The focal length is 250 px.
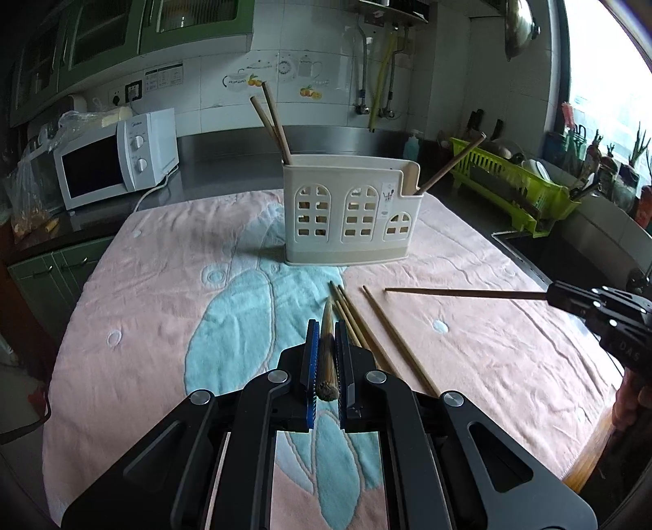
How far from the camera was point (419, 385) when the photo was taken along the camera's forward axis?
0.217m

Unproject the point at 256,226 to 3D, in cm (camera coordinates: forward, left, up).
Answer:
(43.8, 13.0, 6.7)

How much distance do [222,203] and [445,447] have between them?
0.570 metres

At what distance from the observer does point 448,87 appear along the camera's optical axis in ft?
2.886

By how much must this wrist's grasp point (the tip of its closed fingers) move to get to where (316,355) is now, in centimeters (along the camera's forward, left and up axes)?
(-3.7, 0.5, -0.1)

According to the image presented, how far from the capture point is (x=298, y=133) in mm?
994

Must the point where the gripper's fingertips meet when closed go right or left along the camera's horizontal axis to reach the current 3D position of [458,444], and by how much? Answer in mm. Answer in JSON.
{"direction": "right", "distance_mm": 32}

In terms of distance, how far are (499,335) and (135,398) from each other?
431 millimetres

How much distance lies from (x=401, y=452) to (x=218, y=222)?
18.72 inches

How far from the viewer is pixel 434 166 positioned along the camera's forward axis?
1.019 metres

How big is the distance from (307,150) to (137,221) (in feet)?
2.672

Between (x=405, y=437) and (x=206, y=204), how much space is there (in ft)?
1.882

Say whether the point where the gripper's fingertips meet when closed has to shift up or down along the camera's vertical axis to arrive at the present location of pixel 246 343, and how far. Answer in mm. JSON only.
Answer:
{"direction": "down", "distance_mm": 49}

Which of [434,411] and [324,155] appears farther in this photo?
[324,155]

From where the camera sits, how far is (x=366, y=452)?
0.164 metres

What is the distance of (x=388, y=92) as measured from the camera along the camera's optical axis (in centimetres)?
96.5

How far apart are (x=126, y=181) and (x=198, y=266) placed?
0.549 meters

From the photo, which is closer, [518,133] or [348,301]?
[348,301]

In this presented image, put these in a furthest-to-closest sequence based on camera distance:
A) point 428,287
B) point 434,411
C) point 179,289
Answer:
1. point 428,287
2. point 179,289
3. point 434,411

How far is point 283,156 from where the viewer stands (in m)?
0.268

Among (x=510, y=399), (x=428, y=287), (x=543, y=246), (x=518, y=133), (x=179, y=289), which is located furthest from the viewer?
(x=518, y=133)

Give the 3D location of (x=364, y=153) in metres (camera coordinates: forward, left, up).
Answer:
(1.133, -0.175, 0.532)

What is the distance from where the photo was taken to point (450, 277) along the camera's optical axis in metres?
0.355

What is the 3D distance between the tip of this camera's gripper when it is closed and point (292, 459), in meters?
0.130

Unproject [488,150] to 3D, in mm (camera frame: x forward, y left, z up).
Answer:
(705, -576, 408)

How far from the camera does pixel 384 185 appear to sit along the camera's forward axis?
0.300m

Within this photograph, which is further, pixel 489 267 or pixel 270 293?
pixel 489 267
